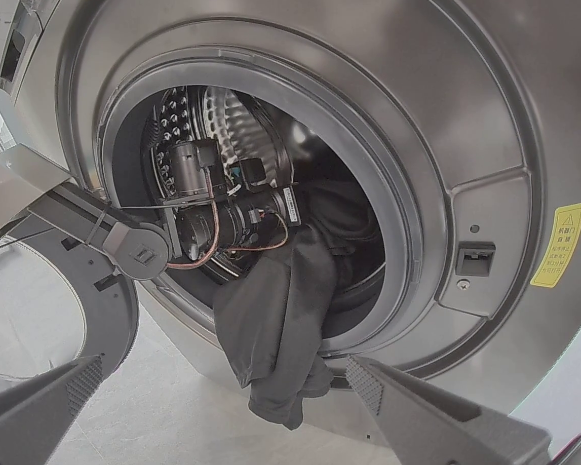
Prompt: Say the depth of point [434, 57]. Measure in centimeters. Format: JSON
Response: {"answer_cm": 9.5}

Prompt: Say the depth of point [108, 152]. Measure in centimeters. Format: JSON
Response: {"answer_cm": 20.8}

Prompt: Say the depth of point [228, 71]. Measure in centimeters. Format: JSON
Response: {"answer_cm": 12.7}

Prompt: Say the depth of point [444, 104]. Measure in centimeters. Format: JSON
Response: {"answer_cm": 10.7}

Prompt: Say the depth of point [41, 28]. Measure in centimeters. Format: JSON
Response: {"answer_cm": 12.3}

